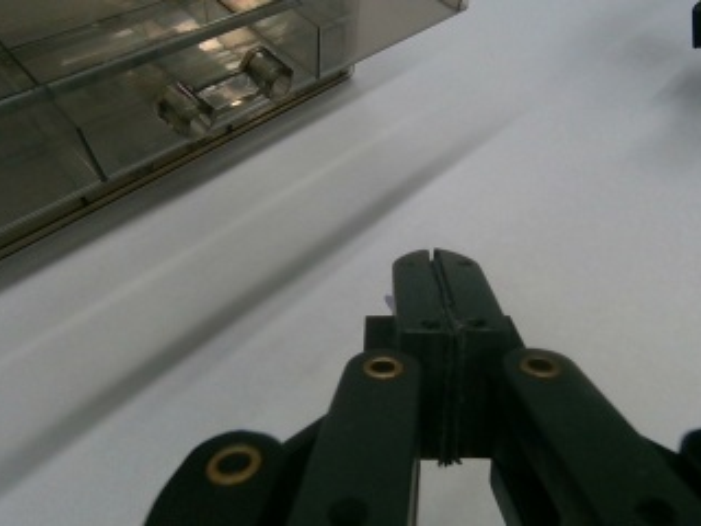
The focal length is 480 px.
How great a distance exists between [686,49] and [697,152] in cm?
11.2

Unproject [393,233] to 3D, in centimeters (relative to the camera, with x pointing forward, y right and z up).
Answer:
(20.9, 1.9, 1.3)

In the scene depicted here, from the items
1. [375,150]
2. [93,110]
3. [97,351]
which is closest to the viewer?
[93,110]

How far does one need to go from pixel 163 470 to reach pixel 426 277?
0.356 feet

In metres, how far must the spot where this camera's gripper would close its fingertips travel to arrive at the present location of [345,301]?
0.079

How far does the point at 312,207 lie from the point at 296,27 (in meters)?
0.092

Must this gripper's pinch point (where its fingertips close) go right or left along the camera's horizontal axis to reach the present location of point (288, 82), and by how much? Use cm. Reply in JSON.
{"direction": "left", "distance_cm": 3.4}

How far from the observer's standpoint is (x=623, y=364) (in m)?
0.176

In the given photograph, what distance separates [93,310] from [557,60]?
0.293 meters

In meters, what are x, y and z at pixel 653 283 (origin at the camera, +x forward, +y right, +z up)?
(0.198, 0.133, -0.009)

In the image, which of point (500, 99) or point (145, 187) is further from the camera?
point (500, 99)

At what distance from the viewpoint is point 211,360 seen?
173 millimetres

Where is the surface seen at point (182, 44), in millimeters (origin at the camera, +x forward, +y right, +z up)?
(115, -39, 52)

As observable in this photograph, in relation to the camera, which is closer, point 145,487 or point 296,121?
point 145,487

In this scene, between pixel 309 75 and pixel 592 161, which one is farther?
pixel 592 161

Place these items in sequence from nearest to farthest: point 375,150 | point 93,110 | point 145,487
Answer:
point 93,110
point 145,487
point 375,150

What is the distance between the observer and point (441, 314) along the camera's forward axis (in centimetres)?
8.6

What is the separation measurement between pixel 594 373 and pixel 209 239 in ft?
0.533

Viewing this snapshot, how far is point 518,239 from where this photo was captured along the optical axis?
8.26 inches

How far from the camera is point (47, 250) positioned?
0.196 m

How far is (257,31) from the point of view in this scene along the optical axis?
0.126m

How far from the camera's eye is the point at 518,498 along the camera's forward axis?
0.067 meters

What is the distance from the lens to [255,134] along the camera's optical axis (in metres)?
0.241

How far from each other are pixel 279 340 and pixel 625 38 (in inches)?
12.45

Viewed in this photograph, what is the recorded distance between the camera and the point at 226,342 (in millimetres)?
177

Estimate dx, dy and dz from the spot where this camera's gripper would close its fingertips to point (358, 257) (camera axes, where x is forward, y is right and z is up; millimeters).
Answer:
(88, -14, 10)

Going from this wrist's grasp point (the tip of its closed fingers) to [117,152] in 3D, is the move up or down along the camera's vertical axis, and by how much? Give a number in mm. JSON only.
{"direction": "up", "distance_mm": 35}
